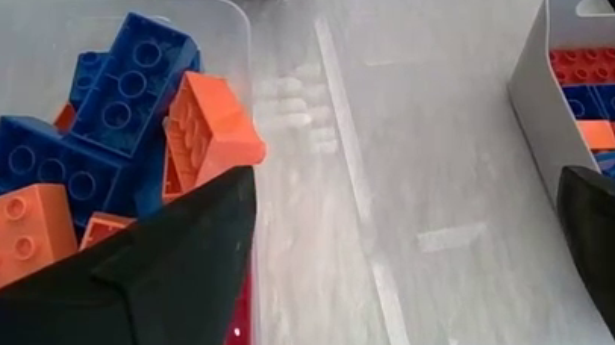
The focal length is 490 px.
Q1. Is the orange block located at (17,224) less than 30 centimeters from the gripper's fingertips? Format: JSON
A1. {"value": true}

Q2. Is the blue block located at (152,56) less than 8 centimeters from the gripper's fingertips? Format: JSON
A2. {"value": false}

